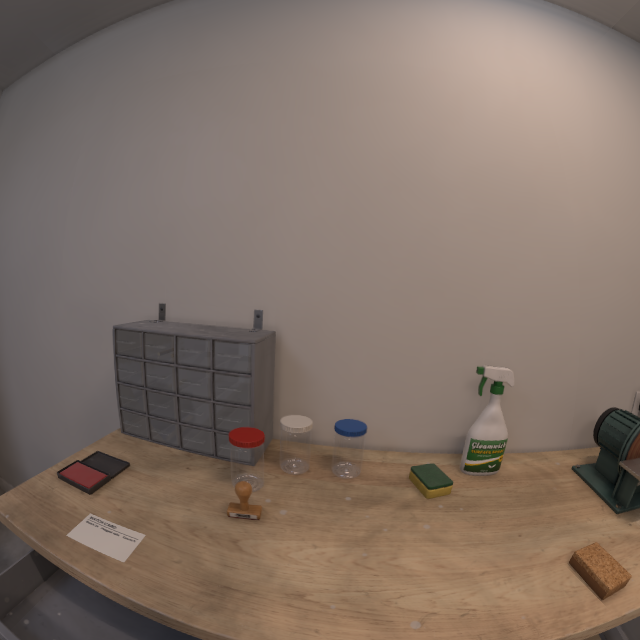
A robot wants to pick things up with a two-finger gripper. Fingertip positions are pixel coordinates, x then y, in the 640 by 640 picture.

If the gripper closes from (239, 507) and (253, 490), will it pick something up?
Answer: Yes

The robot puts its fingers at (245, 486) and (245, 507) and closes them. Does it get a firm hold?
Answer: Yes

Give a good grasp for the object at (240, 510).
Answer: [[232, 492], [257, 501]]

